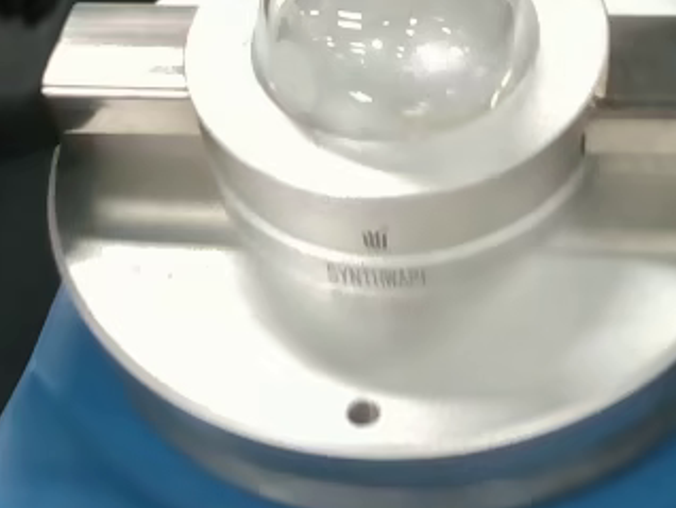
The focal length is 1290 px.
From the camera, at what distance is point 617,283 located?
248 mm

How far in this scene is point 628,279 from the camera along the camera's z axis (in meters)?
0.249

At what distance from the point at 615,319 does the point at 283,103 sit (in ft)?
0.246

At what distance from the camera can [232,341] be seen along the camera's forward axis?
10.04 inches

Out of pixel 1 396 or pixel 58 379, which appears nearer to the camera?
pixel 58 379

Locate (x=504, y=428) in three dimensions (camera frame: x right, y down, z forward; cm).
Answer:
(3.1, 3.2, 23.7)

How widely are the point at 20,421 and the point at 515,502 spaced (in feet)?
0.358

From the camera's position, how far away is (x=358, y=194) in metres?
0.229

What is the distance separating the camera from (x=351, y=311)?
25.0 cm

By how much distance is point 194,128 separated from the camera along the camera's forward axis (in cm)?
26.1

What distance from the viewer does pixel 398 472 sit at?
24.1cm

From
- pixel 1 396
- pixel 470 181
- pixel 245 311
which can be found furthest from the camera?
pixel 1 396

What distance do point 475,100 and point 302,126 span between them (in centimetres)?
3.2

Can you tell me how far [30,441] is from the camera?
0.282 metres

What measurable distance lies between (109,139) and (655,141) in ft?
0.369

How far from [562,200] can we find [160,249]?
83 millimetres

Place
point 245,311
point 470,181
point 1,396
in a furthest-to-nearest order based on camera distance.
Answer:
point 1,396
point 245,311
point 470,181

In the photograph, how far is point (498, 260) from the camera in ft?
0.800

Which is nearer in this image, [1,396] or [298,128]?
[298,128]

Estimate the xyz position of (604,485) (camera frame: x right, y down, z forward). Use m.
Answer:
(0.054, 0.047, 0.259)

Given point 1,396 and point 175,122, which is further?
point 1,396

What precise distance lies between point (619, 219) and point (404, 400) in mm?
55

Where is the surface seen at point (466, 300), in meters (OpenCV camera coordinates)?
(0.025, 0.009, 0.246)
